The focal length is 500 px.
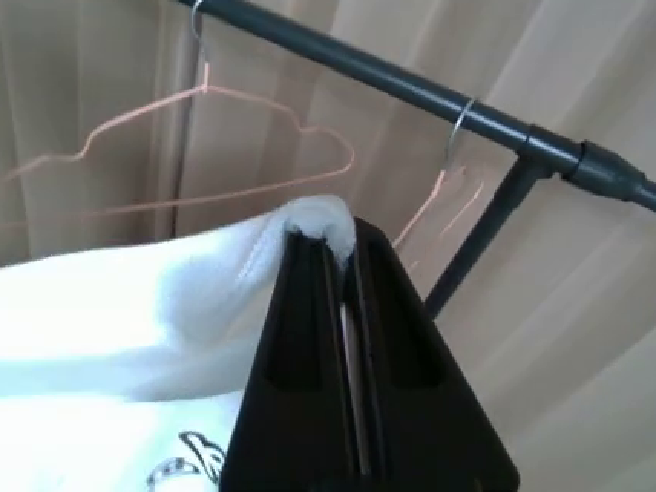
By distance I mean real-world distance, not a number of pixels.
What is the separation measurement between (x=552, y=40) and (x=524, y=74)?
0.044 meters

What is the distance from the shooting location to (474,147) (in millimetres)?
674

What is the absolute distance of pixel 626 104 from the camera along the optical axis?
58.1cm

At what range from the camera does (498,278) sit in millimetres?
828

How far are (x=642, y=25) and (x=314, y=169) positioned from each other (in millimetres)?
441

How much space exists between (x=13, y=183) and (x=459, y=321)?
0.956 m

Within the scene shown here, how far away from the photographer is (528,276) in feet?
2.640

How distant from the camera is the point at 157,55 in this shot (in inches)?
29.17

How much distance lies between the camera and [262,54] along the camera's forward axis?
688 millimetres

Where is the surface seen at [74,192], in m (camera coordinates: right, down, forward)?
(-0.520, -0.110, 0.989)

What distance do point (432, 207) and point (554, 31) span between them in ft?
0.931

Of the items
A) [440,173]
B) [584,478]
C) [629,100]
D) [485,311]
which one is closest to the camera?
[629,100]

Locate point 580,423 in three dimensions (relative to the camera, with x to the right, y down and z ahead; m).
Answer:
(0.496, 0.351, 0.992)

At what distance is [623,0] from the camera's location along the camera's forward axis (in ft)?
1.725

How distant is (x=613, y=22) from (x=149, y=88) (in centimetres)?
63.7

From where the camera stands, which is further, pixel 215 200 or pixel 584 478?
pixel 584 478

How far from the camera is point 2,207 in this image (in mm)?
1080

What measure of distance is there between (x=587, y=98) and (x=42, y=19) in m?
0.796

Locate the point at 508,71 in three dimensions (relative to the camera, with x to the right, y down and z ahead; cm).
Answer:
(21.2, -20.6, 59.8)

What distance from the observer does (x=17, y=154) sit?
0.963 m

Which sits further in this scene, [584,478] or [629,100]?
[584,478]

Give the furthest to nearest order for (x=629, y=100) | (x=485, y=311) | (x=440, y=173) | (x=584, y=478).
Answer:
(x=584, y=478), (x=485, y=311), (x=440, y=173), (x=629, y=100)

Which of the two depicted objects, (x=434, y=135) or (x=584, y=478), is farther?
(x=584, y=478)
